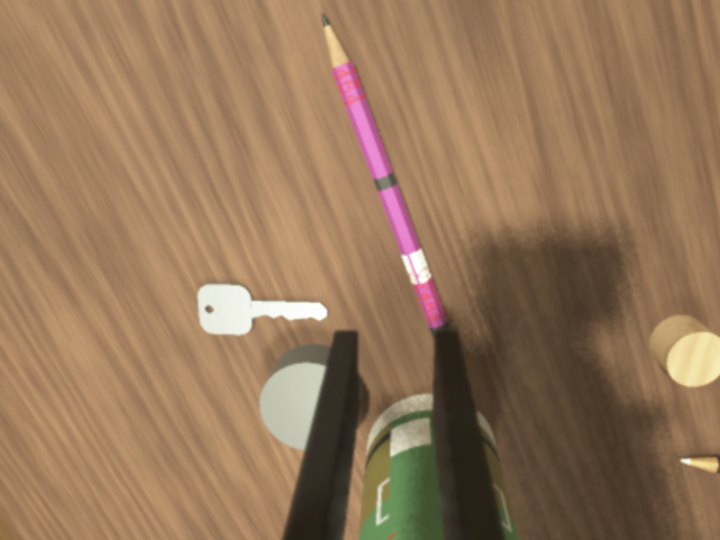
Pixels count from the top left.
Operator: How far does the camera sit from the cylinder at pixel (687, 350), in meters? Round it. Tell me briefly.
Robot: Maybe 0.26 meters.
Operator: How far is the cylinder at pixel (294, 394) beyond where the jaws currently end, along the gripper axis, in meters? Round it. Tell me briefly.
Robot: About 0.12 meters, forward only.
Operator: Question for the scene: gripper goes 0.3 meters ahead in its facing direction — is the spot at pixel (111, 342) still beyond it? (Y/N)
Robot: N
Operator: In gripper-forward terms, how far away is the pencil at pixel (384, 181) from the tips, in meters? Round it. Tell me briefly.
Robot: 0.14 meters from the fingertips.
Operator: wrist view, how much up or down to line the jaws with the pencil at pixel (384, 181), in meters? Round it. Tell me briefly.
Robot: Jog 0.02 meters up.
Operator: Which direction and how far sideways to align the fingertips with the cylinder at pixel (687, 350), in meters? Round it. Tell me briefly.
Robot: Best guess: 0.12 meters right.
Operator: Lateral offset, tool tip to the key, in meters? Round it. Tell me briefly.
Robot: 0.07 meters left, roughly.
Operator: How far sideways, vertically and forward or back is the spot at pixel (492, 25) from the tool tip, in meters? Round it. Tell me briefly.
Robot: The spot at pixel (492, 25) is 0.04 meters right, 0.08 meters up and 0.14 meters forward.
